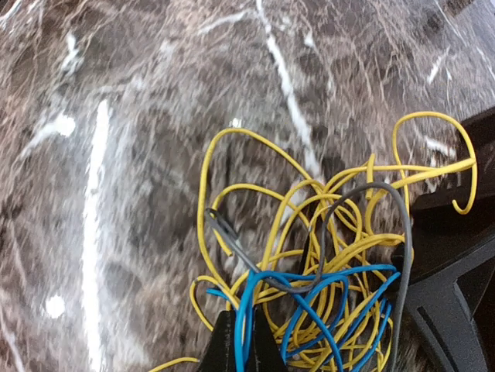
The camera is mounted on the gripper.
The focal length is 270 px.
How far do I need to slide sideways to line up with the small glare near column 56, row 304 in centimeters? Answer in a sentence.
That's 8.2 cm to the left.
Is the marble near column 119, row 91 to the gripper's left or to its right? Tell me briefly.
Going by the photo, left.
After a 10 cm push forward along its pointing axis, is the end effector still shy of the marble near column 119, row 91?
no
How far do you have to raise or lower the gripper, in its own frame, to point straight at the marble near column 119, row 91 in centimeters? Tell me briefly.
Estimate: 8.0 cm up.
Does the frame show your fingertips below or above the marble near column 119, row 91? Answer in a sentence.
In the frame, the fingertips are below the marble near column 119, row 91.
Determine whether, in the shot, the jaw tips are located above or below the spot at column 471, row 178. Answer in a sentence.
In the shot, the jaw tips are below the spot at column 471, row 178.
